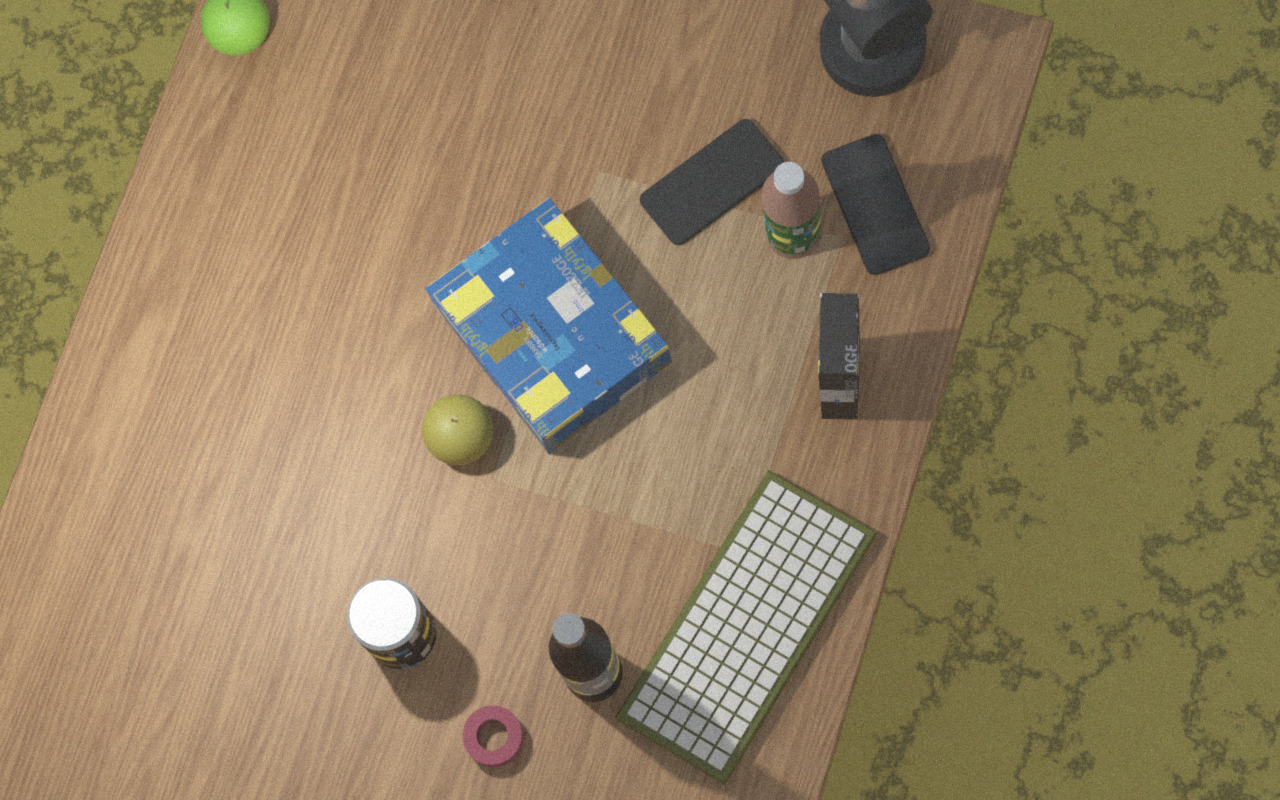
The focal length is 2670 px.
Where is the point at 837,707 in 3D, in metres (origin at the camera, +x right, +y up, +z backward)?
(0.200, -0.311, -2.696)

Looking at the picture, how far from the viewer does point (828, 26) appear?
2.866m

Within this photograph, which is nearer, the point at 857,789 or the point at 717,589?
the point at 717,589

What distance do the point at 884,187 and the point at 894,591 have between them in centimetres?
80.1

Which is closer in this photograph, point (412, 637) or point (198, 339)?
point (412, 637)

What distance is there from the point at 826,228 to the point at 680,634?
467 millimetres

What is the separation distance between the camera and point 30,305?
369.4cm

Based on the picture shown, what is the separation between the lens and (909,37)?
2.782 metres

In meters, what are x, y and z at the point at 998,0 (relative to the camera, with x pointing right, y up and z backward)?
(0.497, 0.553, -3.696)

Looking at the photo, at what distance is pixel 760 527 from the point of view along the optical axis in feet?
8.984

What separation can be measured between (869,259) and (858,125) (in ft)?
0.512

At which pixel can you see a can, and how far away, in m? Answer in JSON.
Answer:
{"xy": [391, 623], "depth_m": 2.647}

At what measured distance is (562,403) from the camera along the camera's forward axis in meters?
2.745

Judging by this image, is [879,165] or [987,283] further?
[987,283]

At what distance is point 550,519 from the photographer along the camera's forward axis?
9.109ft

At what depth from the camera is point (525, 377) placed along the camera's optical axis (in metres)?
2.756

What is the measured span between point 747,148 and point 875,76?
0.156 metres

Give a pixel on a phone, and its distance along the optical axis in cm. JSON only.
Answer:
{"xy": [875, 204], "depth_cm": 283.3}

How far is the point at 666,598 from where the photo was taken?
8.997ft
